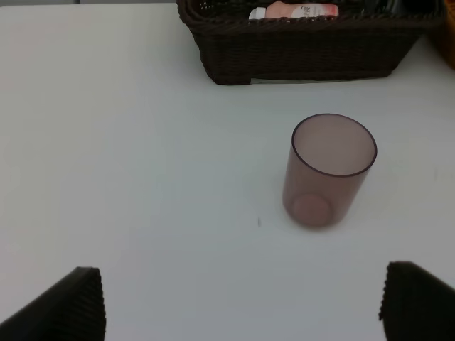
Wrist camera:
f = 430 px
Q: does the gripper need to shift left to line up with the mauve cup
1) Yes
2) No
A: 2
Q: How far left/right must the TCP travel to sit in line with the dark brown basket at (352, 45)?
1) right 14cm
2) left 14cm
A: 1
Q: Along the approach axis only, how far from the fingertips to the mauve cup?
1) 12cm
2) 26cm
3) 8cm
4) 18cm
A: 2
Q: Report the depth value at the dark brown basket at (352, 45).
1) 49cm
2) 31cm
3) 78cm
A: 1
